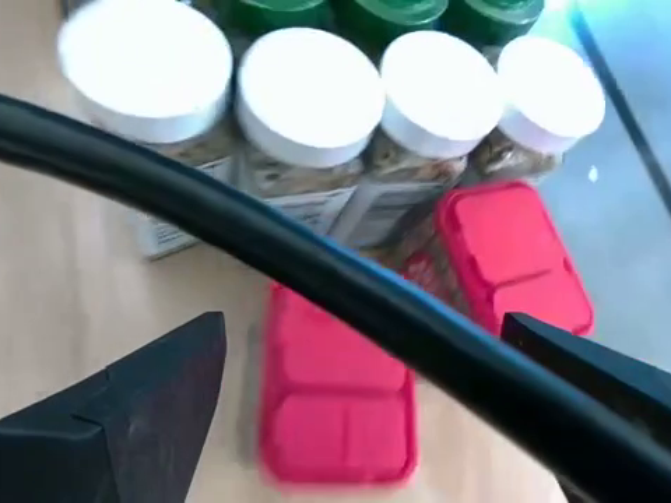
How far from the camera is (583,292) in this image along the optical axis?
171 mm

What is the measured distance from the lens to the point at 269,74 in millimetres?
134

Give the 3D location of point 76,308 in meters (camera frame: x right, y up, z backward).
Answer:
(-0.139, -0.030, -0.237)

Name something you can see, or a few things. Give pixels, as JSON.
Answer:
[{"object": "red tin", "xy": [336, 398]}]

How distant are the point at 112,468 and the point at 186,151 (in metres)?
0.103

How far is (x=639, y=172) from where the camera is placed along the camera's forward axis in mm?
1622

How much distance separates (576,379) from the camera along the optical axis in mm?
79

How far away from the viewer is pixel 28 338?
226 mm

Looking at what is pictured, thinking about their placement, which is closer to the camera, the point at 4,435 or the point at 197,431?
the point at 4,435

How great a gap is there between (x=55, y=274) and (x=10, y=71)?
0.455 feet

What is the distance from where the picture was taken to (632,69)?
181.6 cm

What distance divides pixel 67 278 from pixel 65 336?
0.031 m

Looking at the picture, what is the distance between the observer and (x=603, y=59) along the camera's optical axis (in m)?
1.786

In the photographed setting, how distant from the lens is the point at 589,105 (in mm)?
169

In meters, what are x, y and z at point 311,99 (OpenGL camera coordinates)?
(-0.007, 0.045, -0.135)

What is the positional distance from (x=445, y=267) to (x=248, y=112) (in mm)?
94

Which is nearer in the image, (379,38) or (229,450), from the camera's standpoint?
(379,38)

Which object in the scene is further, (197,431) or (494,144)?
(494,144)
